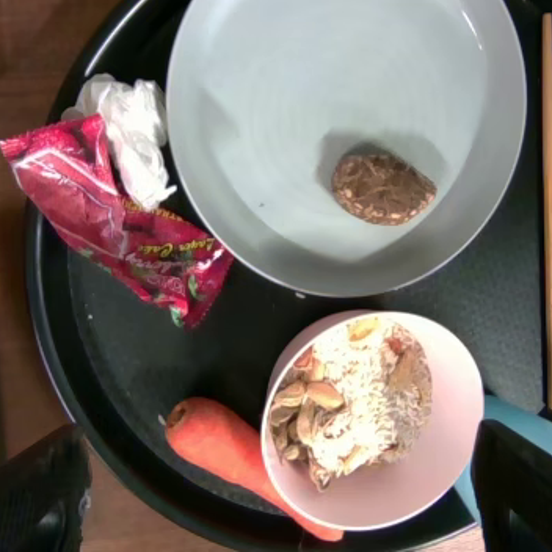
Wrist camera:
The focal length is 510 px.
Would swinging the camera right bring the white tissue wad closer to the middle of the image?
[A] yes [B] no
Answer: [B] no
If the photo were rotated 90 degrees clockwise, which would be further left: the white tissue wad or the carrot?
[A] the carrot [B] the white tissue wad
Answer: [A] the carrot
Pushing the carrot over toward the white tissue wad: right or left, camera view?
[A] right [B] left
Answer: [B] left
